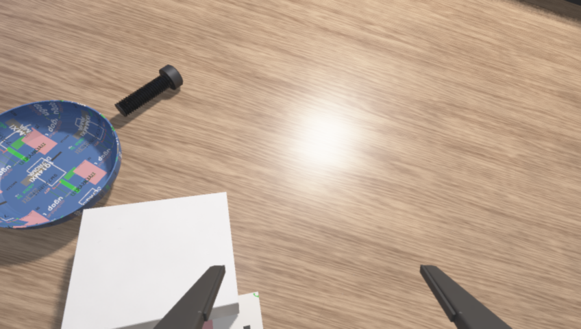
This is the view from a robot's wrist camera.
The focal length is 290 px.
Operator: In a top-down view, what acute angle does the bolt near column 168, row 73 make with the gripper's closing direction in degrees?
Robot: 51
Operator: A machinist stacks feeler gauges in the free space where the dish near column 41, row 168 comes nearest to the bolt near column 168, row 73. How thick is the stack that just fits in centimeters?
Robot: 1.9
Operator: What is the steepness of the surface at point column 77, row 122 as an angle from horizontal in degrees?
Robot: 46
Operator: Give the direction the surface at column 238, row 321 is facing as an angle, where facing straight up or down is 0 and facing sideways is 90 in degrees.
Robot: 0
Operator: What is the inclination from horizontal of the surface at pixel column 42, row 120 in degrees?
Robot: 53
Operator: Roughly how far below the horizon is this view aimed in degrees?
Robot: 62
